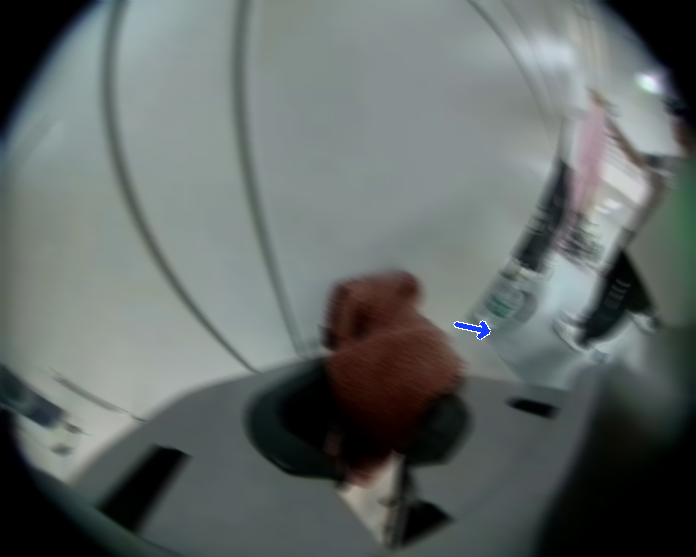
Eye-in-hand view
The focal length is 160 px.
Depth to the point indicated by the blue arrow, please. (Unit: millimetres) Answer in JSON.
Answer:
{"estimate_mm": 613}
